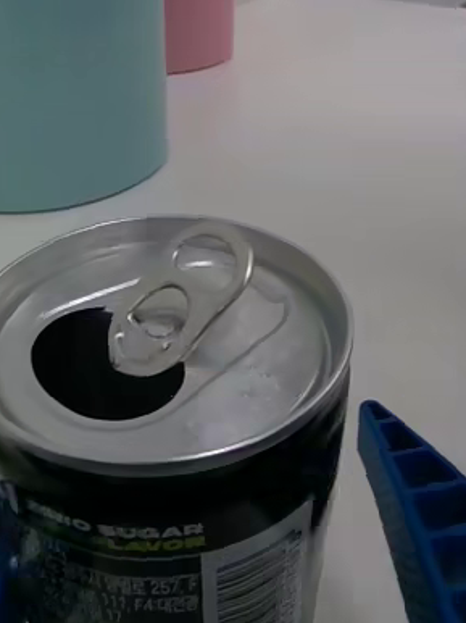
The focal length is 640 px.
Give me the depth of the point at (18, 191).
approximately 12.4 inches

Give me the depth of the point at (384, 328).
approximately 9.7 inches

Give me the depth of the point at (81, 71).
approximately 11.4 inches

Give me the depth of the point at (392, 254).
approximately 11.4 inches

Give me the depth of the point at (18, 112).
approximately 11.4 inches

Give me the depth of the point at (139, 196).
approximately 13.4 inches

